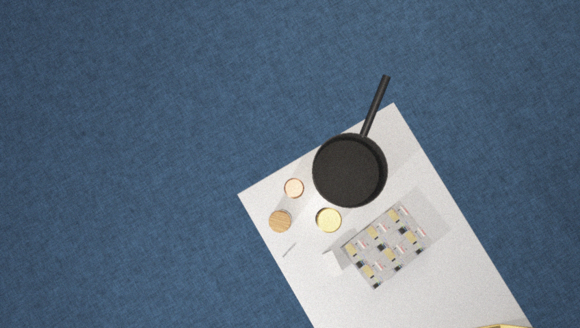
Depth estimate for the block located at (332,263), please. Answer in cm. 133 cm.
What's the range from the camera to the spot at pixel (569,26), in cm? 232 cm.
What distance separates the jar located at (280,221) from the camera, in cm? 127 cm.
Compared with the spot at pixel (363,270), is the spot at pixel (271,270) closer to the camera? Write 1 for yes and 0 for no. 0
